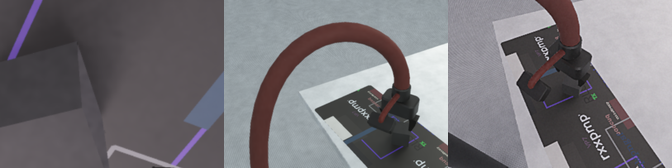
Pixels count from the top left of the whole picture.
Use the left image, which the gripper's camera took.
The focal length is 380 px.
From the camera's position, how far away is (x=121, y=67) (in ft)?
0.640

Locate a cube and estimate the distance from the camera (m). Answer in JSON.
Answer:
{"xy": [38, 131], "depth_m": 0.147}

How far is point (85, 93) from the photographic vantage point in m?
0.164

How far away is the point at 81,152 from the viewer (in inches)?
6.15

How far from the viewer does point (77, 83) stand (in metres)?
0.156
